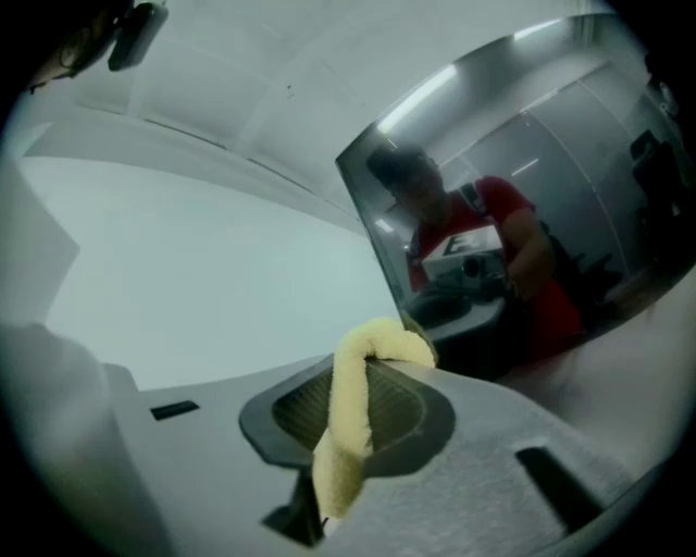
What's the distance to the surface at 212,180 from the camera position (cm)? Roughly is fine. Digits only.
142

Is the separation between the surface at 347,294 and the camera under 400 cm? True or false?
true

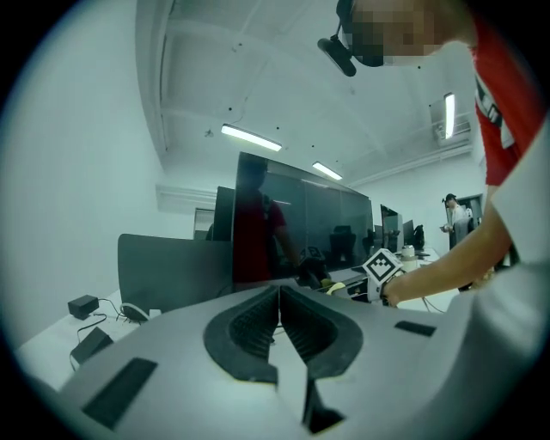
What's the distance to the monitor seen at 301,237 from the camera position (cm)? Roughly is fine. Digits only.
35

Is the separation between the surface at 387,285 and the camera under 38 cm? True or false?
true

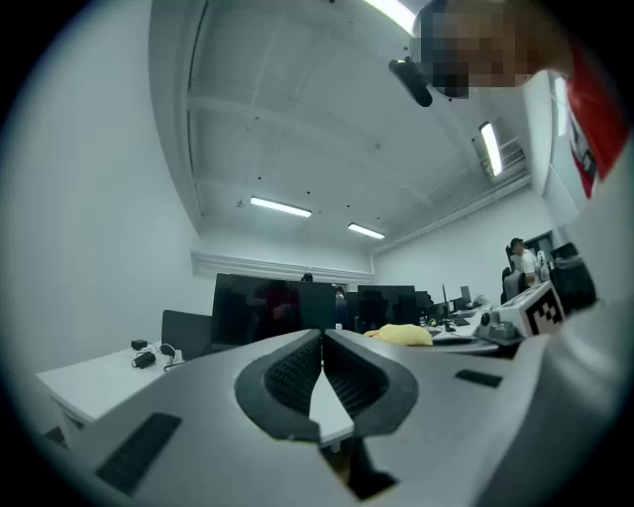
What's the distance to the cloth seen at 401,335 from the camera position (cm)? Roughly is fine. Digits only.
16

Is the separation between the black monitor seen at 266,309 and the camera under 100 cm? True or false?
true

